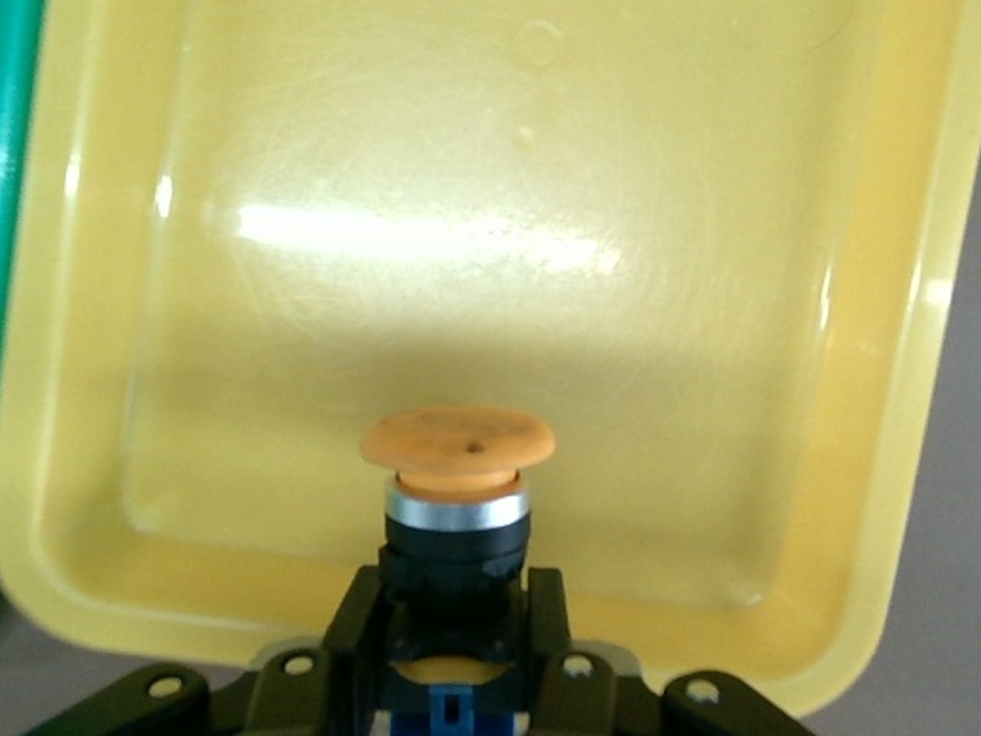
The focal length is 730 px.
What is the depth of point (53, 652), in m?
0.230
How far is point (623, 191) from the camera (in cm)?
23.5
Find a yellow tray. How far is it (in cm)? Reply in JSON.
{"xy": [612, 167], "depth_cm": 23.4}
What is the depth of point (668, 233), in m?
0.237
